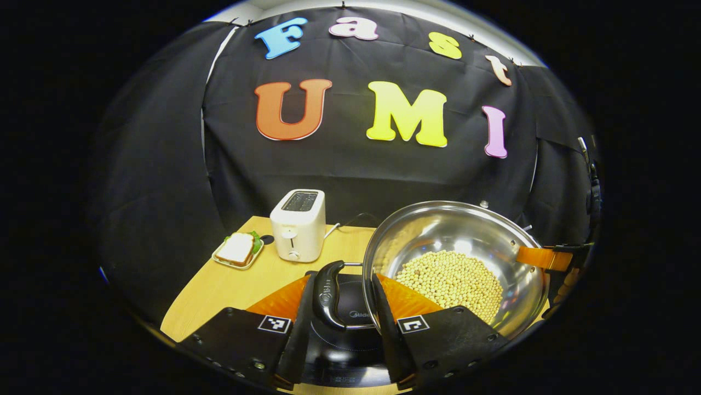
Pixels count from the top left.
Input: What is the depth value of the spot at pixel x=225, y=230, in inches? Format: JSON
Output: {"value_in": 26.6}
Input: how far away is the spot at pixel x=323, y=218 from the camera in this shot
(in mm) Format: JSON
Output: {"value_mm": 533}
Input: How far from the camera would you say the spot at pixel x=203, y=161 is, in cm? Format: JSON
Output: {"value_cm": 52.6}
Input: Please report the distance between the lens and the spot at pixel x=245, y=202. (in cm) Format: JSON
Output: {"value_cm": 68.5}
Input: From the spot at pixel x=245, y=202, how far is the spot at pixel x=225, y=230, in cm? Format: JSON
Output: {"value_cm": 19.4}
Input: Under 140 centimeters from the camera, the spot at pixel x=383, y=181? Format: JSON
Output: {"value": true}
